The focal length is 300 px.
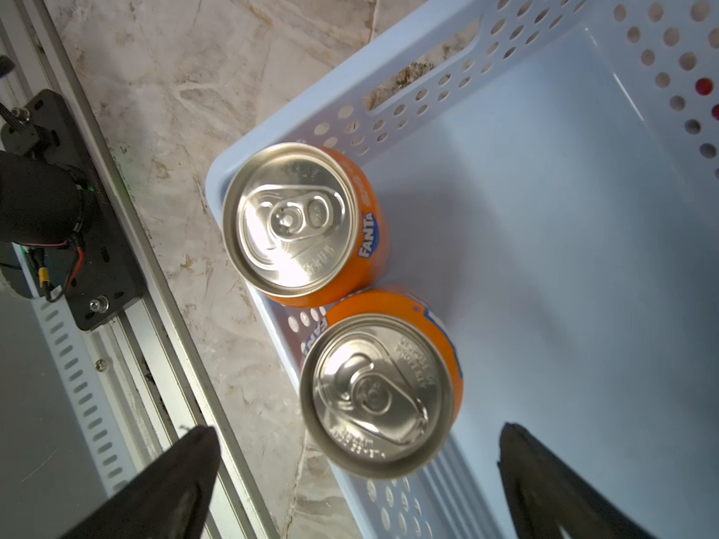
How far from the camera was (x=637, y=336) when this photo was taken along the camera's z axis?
0.19m

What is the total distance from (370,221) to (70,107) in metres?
0.34

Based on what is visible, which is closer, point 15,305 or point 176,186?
point 176,186

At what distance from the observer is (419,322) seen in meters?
0.11

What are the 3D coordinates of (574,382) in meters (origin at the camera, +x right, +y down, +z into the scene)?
(0.139, 0.068, 0.196)

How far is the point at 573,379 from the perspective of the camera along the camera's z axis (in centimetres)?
19.6

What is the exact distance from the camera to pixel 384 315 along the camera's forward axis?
107mm

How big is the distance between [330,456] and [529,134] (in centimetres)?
21.3

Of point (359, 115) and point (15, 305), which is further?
point (15, 305)

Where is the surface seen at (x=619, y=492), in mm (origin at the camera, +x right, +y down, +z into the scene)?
(163, 131, 191)

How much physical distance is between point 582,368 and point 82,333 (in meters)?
0.40

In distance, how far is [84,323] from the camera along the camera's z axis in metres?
0.26

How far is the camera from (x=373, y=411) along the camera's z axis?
107mm

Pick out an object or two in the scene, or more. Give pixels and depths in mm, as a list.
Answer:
- orange can (377, 392): 107 mm

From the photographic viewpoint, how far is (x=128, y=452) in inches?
10.31

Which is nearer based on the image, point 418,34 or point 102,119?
point 418,34

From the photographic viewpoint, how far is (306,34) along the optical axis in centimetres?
23.5

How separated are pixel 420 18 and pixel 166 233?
241 mm
